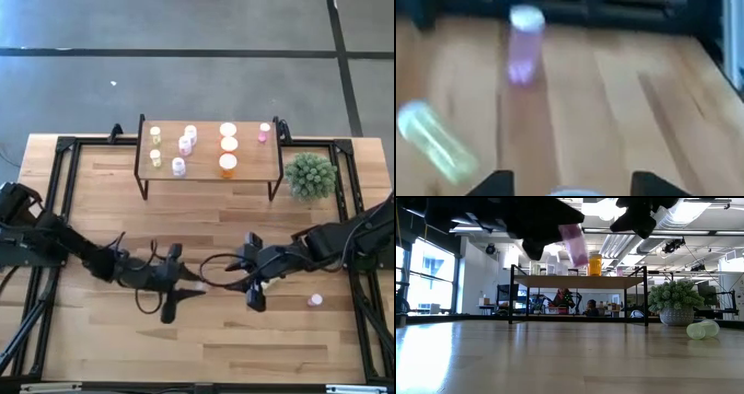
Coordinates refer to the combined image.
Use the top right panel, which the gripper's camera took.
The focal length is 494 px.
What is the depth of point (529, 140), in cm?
36.6
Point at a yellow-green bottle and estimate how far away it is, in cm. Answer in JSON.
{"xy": [433, 142], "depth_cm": 33.4}
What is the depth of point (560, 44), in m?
0.51
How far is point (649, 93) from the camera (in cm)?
44.5
